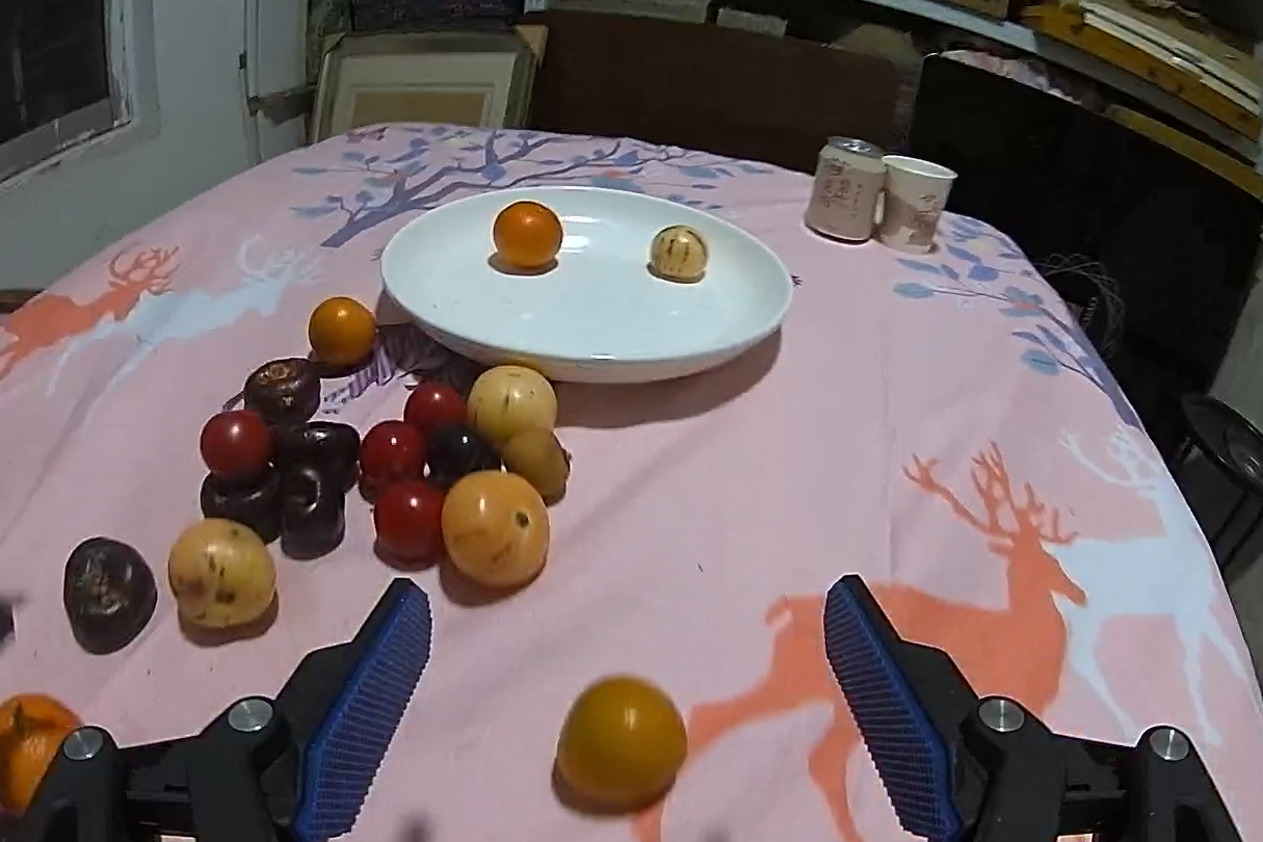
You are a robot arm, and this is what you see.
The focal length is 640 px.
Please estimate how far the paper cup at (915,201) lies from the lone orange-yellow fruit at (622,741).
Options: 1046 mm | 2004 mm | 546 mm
546 mm
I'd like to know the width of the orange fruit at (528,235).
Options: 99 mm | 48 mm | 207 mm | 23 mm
48 mm
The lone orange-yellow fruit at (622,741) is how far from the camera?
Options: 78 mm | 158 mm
158 mm
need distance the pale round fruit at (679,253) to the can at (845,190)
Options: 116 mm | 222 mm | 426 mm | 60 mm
222 mm
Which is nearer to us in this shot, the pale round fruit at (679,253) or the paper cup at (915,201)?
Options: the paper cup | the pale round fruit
the pale round fruit
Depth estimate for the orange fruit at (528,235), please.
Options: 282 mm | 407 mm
407 mm
